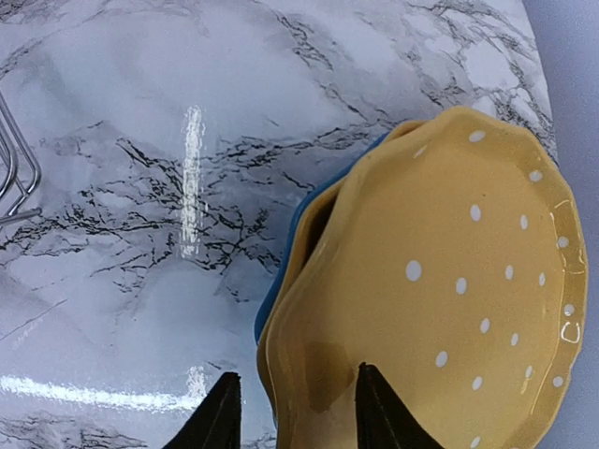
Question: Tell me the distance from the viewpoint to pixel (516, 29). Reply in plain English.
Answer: 7.5 inches.

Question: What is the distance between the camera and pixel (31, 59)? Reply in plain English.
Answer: I'd say 4.7 inches.

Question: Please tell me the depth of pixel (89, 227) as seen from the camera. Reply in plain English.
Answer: Close to 5.1 inches.

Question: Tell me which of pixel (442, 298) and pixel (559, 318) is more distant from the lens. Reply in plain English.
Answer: Pixel (559, 318) is the more distant one.

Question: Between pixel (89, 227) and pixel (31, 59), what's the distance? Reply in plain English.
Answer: About 4.1 inches.

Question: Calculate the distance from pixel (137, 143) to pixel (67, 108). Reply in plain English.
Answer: Around 1.8 inches, point to point.

